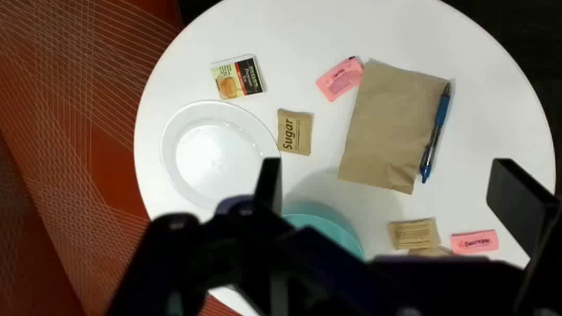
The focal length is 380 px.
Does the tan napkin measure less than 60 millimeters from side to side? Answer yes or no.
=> No.
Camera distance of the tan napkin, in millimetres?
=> ~491 millimeters.
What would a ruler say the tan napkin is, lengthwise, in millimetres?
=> ~155 millimeters.
